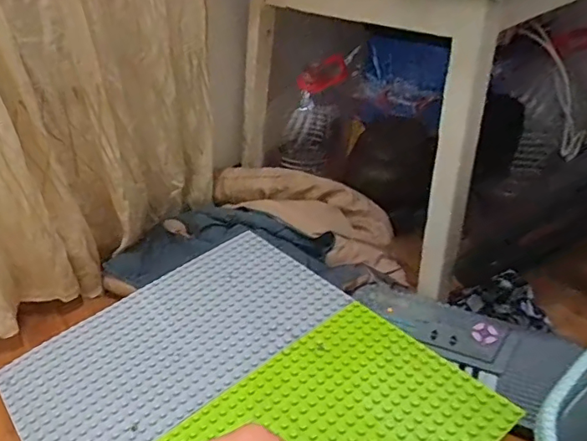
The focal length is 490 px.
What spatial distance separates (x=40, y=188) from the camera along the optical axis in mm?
973

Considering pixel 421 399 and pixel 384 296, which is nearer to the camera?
pixel 421 399

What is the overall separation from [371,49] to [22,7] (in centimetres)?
88.4

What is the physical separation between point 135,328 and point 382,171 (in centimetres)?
90.7

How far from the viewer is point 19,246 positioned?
0.987m

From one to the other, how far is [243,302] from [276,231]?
44.2cm

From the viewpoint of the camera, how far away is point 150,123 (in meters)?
1.197

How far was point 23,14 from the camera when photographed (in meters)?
0.849

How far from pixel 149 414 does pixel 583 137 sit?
1.197 meters

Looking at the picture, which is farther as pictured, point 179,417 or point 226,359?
point 226,359

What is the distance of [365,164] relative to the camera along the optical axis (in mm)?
1458

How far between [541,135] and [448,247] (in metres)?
0.481

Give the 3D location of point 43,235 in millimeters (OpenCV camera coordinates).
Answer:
(-565, 34, 1018)

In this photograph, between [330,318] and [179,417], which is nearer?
[179,417]

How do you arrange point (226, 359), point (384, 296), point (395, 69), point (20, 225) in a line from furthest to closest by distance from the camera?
point (395, 69), point (384, 296), point (20, 225), point (226, 359)

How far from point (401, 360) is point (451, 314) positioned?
435 millimetres

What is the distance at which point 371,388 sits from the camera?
0.659 m

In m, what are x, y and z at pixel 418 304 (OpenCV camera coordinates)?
(0.249, 0.181, 1.112)

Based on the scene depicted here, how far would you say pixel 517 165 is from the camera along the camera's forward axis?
55.94 inches

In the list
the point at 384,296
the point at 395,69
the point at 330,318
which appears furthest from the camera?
the point at 395,69

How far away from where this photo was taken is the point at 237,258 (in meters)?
0.860

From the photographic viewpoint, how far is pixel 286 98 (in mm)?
1282

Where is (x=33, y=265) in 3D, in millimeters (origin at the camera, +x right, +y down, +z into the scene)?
(-600, 105, 1028)
